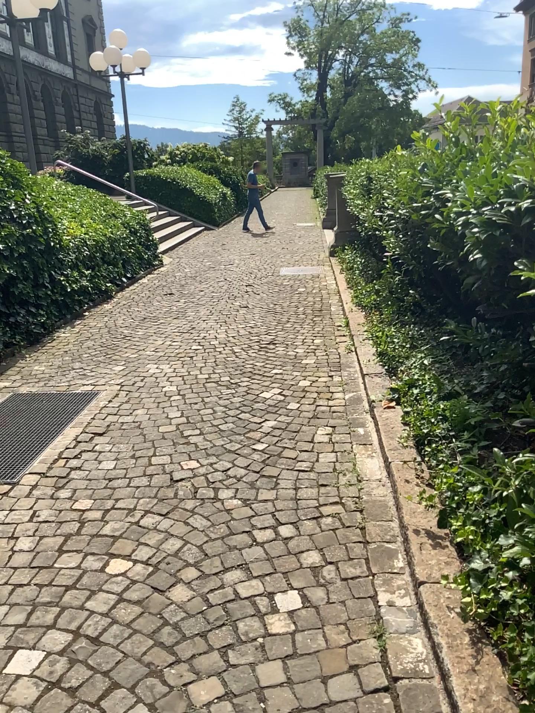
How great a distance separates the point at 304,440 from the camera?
3309 mm

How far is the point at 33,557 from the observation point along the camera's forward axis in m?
2.38

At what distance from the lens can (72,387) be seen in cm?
420

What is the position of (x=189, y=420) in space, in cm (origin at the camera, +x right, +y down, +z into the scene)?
(-47, 44, 362)

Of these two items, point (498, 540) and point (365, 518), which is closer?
point (498, 540)

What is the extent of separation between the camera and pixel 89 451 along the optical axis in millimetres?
3254

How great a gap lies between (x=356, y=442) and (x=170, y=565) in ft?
4.28

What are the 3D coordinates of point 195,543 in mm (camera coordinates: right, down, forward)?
(-293, 800, 2436)

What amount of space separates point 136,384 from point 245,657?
8.50 feet

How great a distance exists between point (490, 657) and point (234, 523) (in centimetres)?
119

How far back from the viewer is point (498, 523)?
80.2 inches

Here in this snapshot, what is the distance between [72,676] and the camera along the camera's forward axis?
1.78 m

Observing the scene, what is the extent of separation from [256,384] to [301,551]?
1896 mm

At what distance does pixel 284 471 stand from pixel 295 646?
3.73 feet

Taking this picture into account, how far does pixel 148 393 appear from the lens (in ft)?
13.3

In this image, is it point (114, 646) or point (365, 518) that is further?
point (365, 518)

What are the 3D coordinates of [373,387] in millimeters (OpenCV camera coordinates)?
(717, 258, 3969)

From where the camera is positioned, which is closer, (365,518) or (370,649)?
(370,649)

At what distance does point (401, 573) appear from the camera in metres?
2.16

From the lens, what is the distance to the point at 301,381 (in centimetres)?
417

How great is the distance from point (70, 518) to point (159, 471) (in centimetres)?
53
